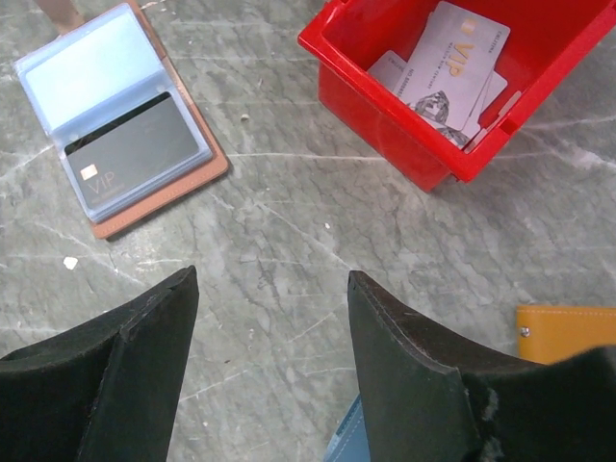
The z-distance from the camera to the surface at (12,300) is 28.1 cm.
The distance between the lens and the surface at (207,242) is 28.6 cm.
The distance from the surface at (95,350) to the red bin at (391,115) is 18.4 cm.
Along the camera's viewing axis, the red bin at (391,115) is 21.8 cm out.
